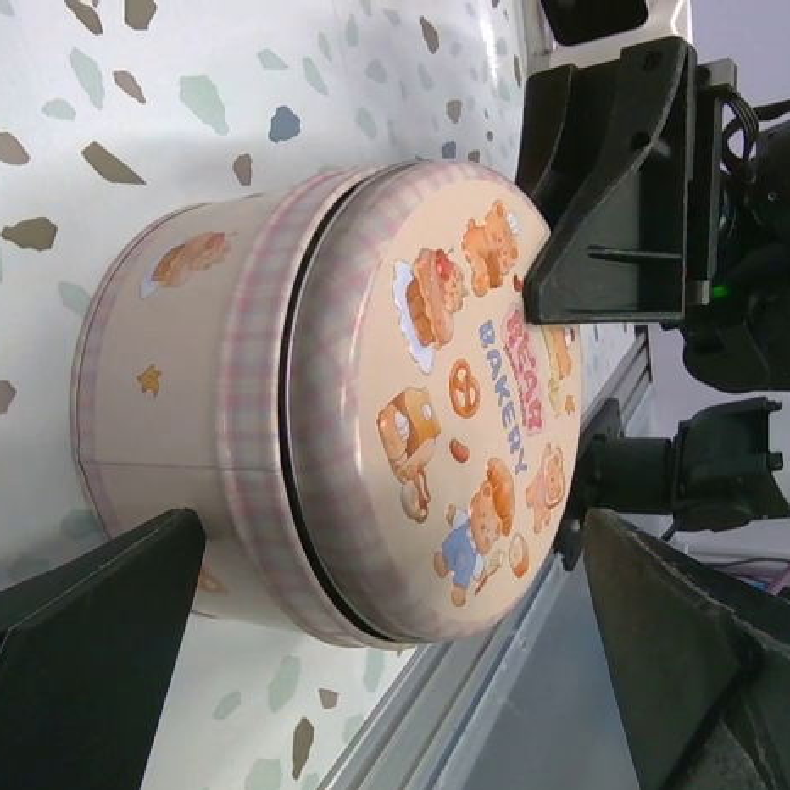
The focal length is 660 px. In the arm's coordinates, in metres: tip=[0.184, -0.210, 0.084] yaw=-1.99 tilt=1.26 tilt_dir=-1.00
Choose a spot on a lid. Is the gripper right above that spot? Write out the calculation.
Lid: at (436, 406)
Spot straight below the gripper: (389, 521)
Gap right in the image ≈ 0.015 m
Gap up in the image ≈ 0.028 m
Image right, in the arm's axes = (cos(yaw), sin(yaw)) = (cos(-1.99), sin(-1.99)) = (-0.407, -0.913)
Image up, in the arm's axes = (-sin(yaw), cos(yaw)) = (0.913, -0.407)
Move = gap right * image right + gap up * image up = 0.015 * (-0.407, -0.913) + 0.028 * (0.913, -0.407) = (0.019, -0.025) m
New position = tip + move = (0.184, -0.210) + (0.019, -0.025) = (0.203, -0.235) m
Length of the move = sqrt(0.019^2 + (-0.025)^2) = 0.031 m
Lined up (within 0.02 m)? 0.031 >= 0.02, so no
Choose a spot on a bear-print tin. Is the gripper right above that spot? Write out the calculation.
Bear-print tin: at (311, 363)
Spot straight below the gripper: (389, 521)
Gap right in the image ≈ -0.020 m
Gap up in the image ≈ 0.034 m
Image right, in the arm's axes = (cos(yaw), sin(yaw)) = (cos(-1.99), sin(-1.99)) = (-0.407, -0.913)
Image up, in the arm's axes = (-sin(yaw), cos(yaw)) = (0.913, -0.407)
Move = gap right * image right + gap up * image up = -0.020 * (-0.407, -0.913) + 0.034 * (0.913, -0.407) = (0.039, 0.004) m
New position = tip + move = (0.184, -0.210) + (0.039, 0.004) = (0.223, -0.206) m
Length of the move = sqrt(0.039^2 + 0.004^2) = 0.039 m
Lined up (within 0.02 m)? 0.039 >= 0.02, so no
